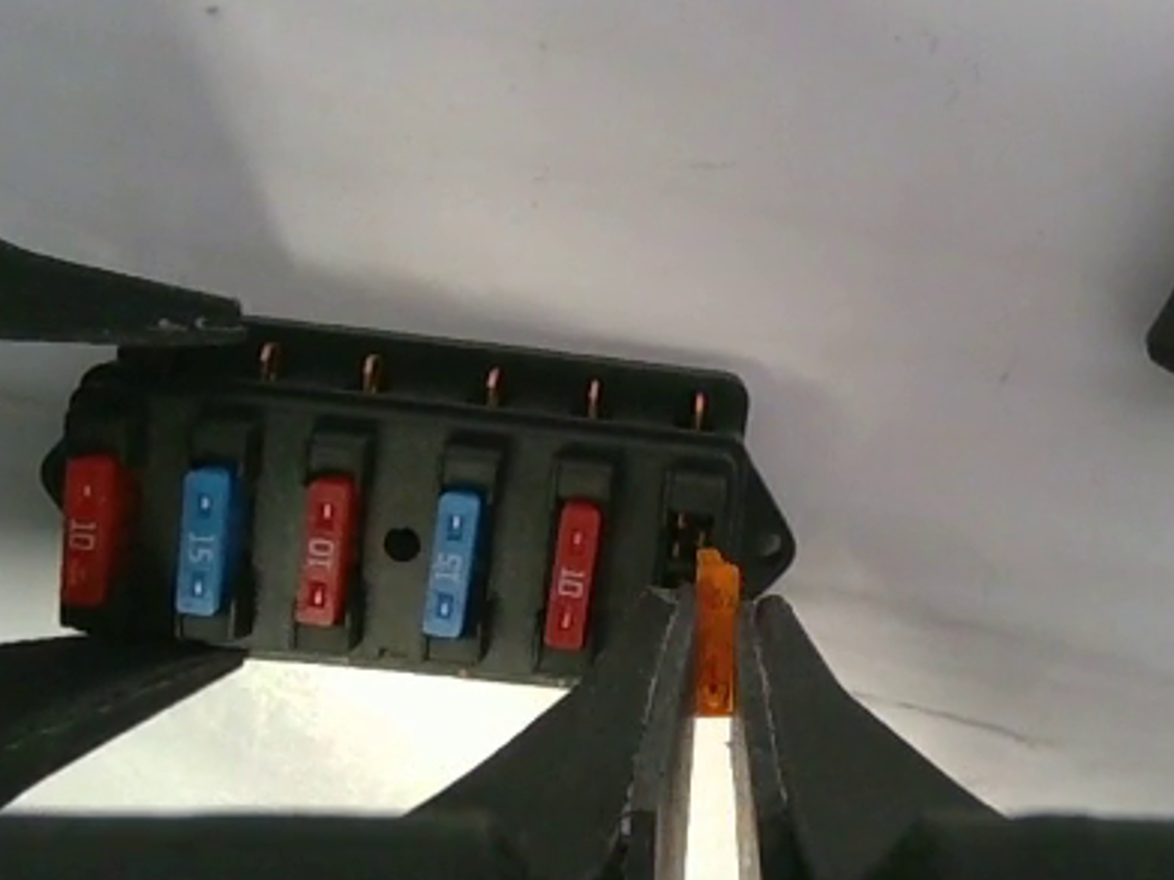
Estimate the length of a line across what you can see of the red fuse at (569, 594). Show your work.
Real size ≈ 2.1 cm
Edge pixels: (562, 651), (582, 502)
Size in pixels = √((582 - 562)² + (651 - 502)²) = 150 px
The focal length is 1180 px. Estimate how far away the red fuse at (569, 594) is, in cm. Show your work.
Distance from the camera = focal length · real size / size in pixels = 1180 · 2.1 / 150 = 16.5 cm
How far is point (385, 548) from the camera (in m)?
0.163
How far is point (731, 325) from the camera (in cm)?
18.5
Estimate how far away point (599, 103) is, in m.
0.177
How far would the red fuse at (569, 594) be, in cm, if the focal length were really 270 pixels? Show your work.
Distance from the camera = focal length · real size / size in pixels = 270 · 2.1 / 150 = 3.8 cm
